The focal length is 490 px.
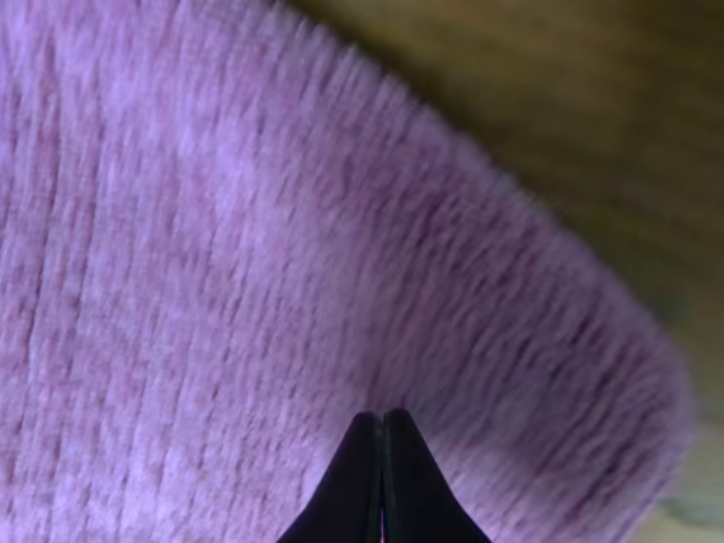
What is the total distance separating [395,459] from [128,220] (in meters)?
0.065

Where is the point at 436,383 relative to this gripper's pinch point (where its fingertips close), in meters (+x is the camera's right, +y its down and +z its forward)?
(0.013, -0.011, 0.005)

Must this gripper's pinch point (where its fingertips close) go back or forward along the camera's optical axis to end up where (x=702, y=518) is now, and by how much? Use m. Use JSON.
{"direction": "forward", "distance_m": 0.020}

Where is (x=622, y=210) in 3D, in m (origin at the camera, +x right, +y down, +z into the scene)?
(0.053, -0.012, 0.097)

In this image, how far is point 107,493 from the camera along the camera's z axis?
10.6cm

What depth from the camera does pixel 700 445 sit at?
0.110 metres

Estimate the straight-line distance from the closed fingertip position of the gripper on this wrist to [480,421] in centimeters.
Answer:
2.4

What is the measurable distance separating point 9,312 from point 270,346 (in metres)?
0.052

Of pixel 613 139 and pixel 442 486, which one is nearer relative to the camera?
pixel 442 486

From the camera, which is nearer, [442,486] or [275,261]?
[442,486]

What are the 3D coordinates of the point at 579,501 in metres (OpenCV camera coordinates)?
(0.048, 0.051, 0.106)

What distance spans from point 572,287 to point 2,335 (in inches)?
4.50

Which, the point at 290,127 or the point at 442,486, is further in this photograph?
the point at 290,127

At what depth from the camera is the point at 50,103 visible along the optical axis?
0.090 meters

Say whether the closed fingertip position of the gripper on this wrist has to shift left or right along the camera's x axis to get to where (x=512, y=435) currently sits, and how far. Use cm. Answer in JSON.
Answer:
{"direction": "right", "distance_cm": 2.9}

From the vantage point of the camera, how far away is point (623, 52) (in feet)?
0.293

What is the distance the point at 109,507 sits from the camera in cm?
10.7

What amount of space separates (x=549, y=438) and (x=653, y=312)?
0.035 m

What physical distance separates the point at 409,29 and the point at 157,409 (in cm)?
9.0

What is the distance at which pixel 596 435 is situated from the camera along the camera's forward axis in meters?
0.103

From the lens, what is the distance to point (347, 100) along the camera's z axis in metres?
0.089

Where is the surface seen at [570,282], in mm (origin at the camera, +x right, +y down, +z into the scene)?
(42, 2, 97)

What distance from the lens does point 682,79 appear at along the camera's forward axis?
9.0cm

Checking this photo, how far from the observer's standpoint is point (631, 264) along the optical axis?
0.326ft

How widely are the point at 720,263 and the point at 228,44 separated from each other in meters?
0.106
